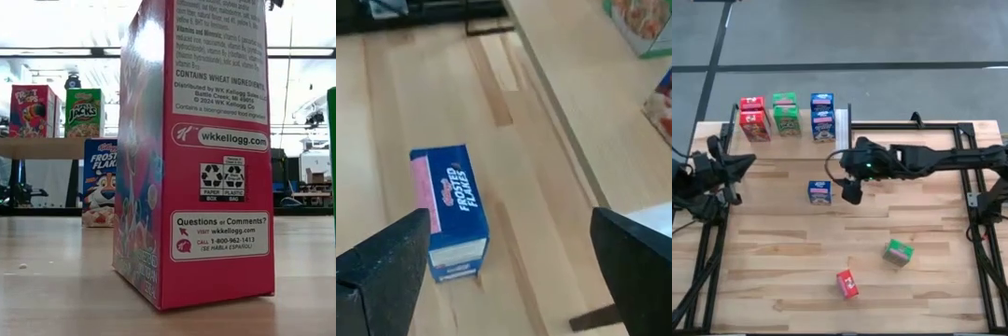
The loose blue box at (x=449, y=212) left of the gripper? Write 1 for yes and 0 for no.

1

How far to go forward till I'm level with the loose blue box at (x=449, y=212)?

about 82 mm

